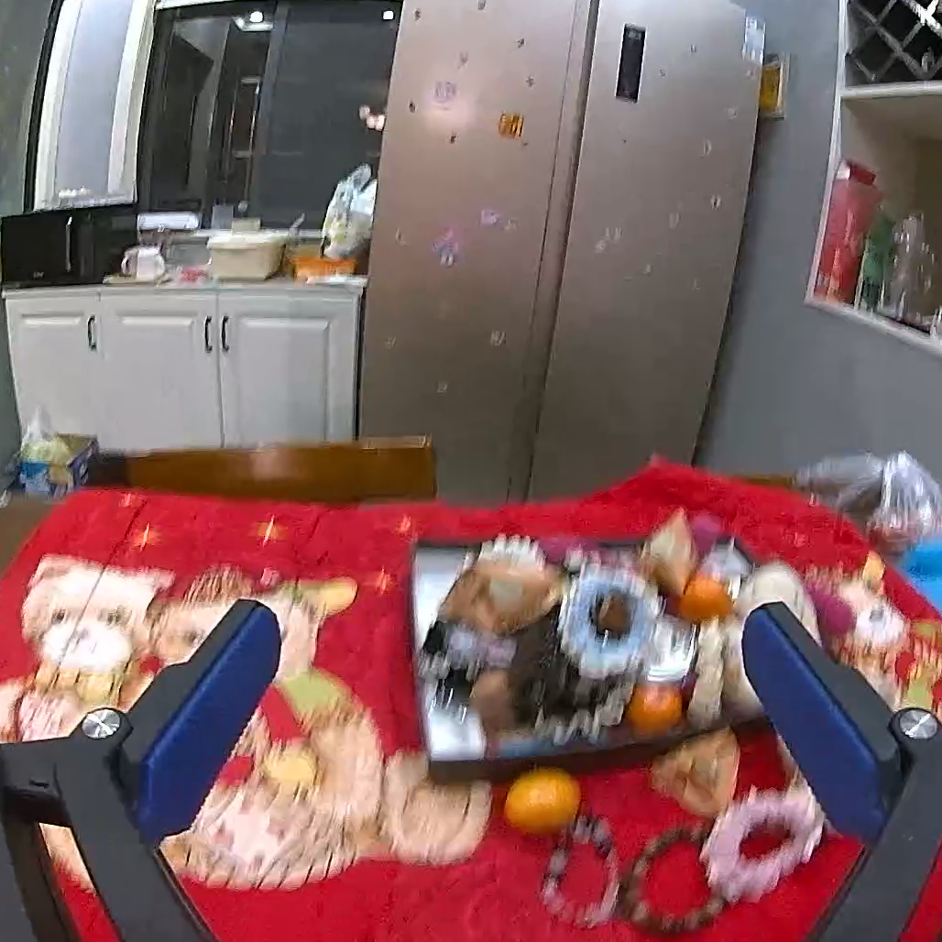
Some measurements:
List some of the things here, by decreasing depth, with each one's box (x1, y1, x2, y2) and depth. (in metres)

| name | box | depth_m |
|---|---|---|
| clear plastic bag | [20, 407, 72, 466] | 1.444 |
| black microwave | [1, 203, 138, 287] | 1.335 |
| black tray | [410, 540, 770, 783] | 0.307 |
| beaded bracelet | [541, 816, 619, 927] | 0.260 |
| pink scrunchie | [700, 785, 825, 903] | 0.242 |

